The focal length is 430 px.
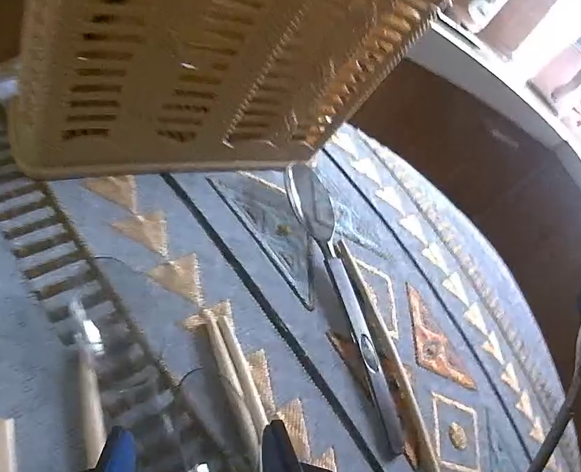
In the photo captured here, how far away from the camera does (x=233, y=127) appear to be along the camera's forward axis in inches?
8.52

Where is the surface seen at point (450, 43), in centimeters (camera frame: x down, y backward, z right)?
(-22.3, -43.3, 18.6)

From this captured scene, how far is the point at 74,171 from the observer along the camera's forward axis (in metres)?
0.183

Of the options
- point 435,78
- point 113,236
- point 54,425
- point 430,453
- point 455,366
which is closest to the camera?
point 54,425

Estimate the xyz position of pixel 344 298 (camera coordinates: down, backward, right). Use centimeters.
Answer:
(3.2, -22.6, 2.9)

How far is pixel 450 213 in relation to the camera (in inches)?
14.59

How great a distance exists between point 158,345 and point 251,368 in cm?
4.1

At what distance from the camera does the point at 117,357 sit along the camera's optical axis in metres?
0.147

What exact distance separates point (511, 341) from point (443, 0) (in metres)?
0.257

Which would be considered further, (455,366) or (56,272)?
(455,366)

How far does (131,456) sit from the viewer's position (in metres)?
0.098

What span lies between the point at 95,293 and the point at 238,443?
3.25 inches

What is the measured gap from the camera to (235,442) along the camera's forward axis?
0.495 feet

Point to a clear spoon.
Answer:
(90, 322)

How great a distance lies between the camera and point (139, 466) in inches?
4.99

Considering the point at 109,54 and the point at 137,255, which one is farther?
the point at 137,255

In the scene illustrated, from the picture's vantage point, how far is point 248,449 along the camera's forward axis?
0.151m

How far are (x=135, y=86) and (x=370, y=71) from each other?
123 millimetres
